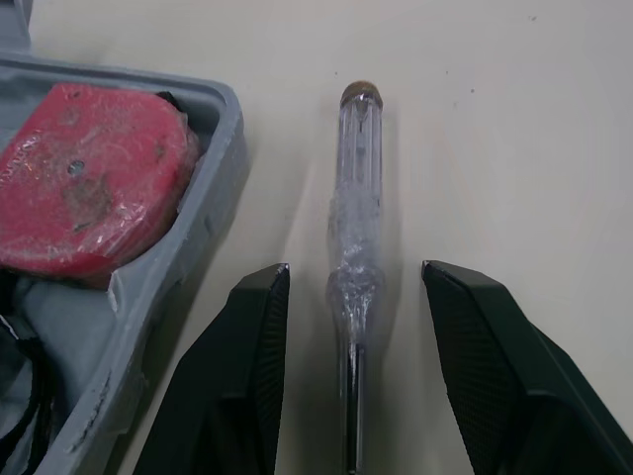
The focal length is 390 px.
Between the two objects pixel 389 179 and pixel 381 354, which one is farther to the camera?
pixel 389 179

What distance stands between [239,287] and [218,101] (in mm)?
57

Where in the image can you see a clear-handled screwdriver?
(356, 237)

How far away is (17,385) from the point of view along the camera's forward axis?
0.09m

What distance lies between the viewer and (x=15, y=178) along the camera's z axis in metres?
0.10

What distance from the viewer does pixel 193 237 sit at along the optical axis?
9.6 centimetres

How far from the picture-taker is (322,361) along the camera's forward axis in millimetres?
96

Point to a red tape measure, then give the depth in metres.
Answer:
(89, 188), 0.096 metres

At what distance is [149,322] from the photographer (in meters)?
0.09

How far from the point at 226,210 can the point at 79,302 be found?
4.6 cm

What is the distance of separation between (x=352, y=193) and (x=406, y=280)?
0.03 meters

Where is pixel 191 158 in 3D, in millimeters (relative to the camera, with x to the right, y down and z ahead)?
(-34, -21, 103)

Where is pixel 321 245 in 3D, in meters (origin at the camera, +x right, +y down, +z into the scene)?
(0.001, 0.002, 0.112)

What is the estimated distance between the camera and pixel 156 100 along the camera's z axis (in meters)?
0.11

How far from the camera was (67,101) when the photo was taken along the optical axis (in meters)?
0.11

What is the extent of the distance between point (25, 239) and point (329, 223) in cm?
7.8

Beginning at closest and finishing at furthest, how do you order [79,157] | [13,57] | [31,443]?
1. [31,443]
2. [79,157]
3. [13,57]

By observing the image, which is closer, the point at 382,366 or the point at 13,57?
the point at 382,366

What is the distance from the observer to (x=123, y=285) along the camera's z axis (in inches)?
3.41
